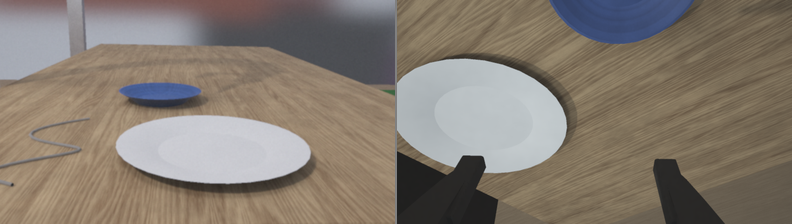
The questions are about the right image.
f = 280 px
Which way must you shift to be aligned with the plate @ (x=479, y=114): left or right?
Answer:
left
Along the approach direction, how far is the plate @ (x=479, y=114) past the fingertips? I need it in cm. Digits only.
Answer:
24.2
